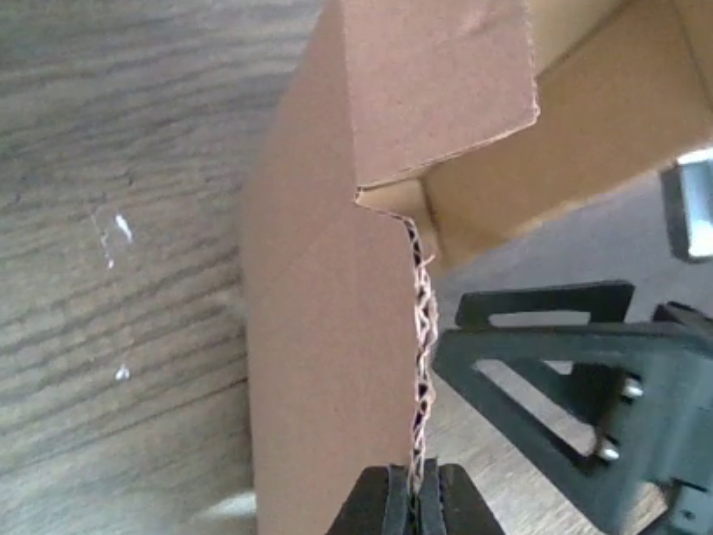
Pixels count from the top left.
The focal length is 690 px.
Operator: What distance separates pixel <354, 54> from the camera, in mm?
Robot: 130 mm from the camera.
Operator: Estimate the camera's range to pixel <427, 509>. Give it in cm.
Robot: Looks like 7.6 cm.
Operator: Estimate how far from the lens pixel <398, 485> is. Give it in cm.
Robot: About 8.4 cm from the camera.
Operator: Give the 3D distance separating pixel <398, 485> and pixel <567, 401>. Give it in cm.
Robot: Best guess: 23.5 cm.
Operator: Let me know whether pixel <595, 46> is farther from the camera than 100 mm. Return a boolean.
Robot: True
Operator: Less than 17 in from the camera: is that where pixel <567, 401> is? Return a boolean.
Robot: True
